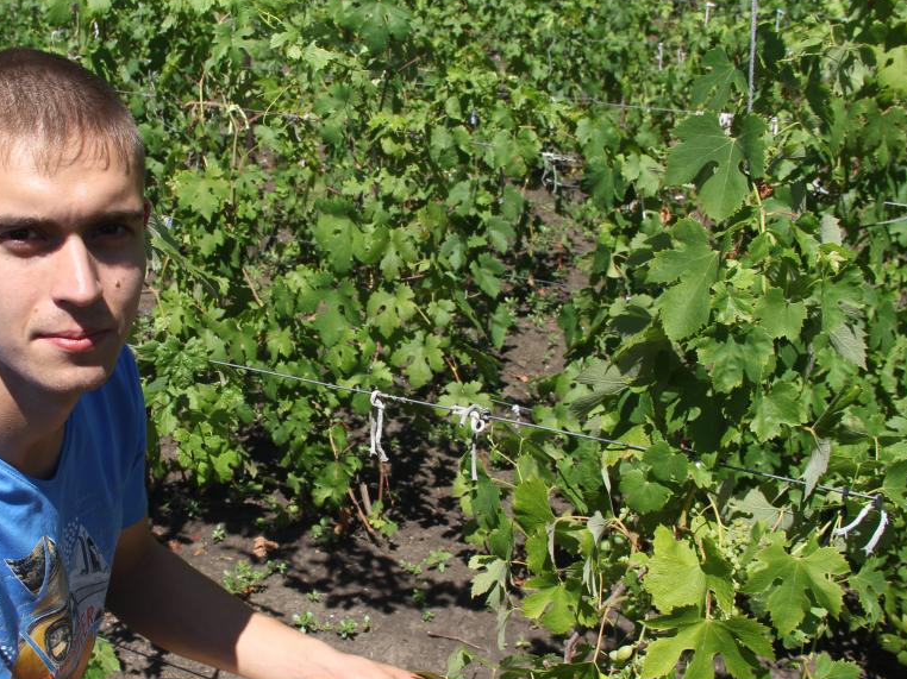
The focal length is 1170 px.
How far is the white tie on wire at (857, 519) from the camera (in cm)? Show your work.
Edges: (834, 535), (874, 501)
True size: about 9.0 cm
Size in pixels = sqrt((874 - 834)^2 + (535 - 501)^2) = 52 px
Distance from the camera = focal length * true size / size in pixels = 1170 * 9.0 / 52 = 202.5 cm
